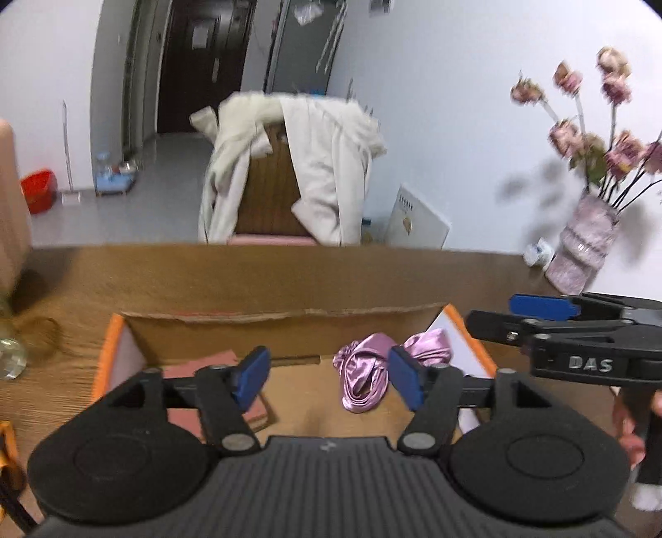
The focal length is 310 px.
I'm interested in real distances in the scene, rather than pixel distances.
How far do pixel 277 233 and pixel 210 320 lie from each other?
771 mm

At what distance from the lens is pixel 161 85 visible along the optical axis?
10.379 feet

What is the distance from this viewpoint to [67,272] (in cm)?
32.4

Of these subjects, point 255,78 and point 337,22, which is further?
point 255,78

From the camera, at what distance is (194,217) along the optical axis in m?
1.96

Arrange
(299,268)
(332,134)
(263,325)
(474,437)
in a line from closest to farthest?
1. (474,437)
2. (263,325)
3. (299,268)
4. (332,134)

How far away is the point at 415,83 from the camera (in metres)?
1.26

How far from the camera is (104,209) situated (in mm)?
1838

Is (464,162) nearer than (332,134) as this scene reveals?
No

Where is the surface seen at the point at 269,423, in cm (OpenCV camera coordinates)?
(-5.2, 12.8, 24.4)

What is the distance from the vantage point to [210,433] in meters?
0.06

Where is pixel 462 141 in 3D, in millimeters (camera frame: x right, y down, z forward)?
(504, -513, 1020)

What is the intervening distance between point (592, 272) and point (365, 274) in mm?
611

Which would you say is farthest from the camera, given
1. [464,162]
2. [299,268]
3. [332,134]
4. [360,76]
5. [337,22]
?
[337,22]

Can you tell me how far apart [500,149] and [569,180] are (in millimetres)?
290

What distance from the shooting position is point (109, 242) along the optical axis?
1556mm

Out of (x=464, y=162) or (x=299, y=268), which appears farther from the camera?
(x=464, y=162)

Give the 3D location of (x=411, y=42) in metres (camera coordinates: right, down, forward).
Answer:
(0.423, -1.216, 1.223)

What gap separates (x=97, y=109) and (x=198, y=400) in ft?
9.08

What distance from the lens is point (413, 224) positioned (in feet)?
4.40

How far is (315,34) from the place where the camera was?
2.07 m

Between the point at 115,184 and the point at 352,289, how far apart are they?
8.052ft

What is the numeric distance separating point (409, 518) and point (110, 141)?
3148 millimetres
